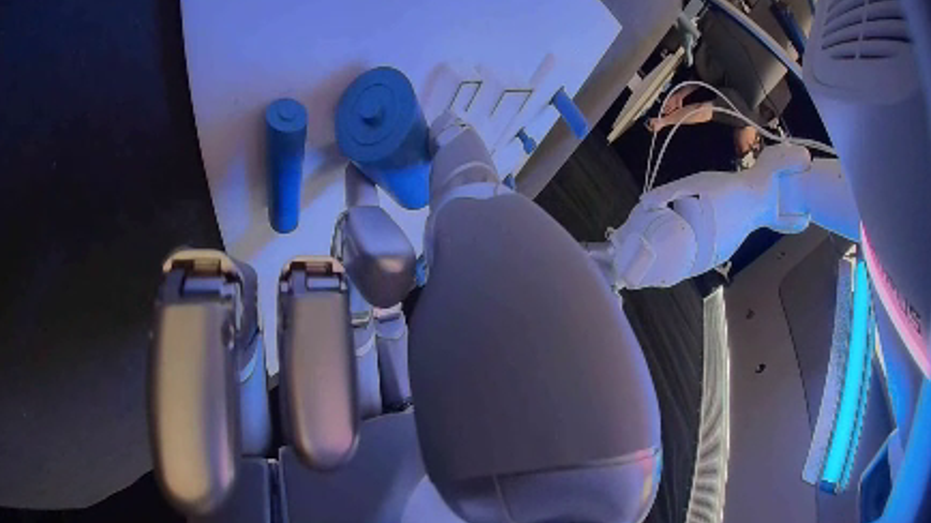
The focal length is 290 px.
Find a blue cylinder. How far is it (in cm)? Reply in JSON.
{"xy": [284, 118], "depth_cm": 8.5}
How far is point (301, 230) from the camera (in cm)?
15.2
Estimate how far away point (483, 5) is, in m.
0.118
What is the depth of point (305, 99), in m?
0.097
